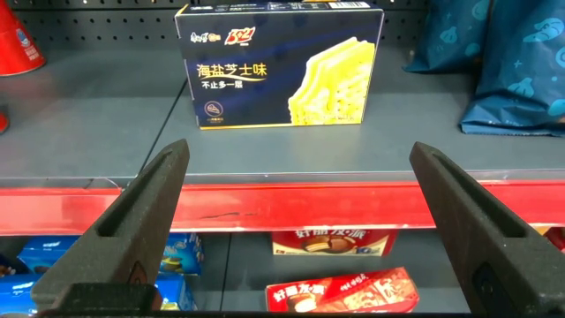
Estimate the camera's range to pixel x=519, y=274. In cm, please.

About 6.6cm.

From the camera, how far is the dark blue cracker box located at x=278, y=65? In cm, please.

About 28.3cm.

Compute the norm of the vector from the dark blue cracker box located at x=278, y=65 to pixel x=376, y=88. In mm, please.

About 158mm.

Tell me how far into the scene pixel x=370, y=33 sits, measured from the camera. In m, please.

About 0.269m.

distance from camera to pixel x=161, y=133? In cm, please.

About 30.2cm.

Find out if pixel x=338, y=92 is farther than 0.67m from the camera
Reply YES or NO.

NO.

